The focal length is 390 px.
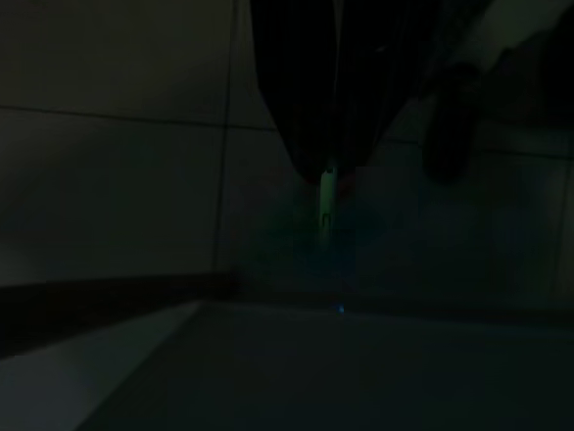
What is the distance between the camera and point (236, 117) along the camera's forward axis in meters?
0.608

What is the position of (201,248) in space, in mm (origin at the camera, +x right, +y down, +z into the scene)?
(-137, 52, 621)

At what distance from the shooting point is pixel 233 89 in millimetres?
605

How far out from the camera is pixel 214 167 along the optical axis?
615mm

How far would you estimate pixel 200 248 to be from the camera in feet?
2.038

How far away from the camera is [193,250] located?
0.622m

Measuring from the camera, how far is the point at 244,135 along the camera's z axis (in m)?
0.608

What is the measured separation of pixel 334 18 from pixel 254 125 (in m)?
0.556

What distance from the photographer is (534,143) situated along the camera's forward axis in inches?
23.25

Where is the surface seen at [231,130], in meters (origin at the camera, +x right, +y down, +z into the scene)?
(-0.086, -0.132, 0.609)

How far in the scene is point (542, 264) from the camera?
1.990 feet

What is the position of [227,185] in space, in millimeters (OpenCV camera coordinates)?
(-93, -47, 614)

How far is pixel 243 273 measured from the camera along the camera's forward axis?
2.018 feet
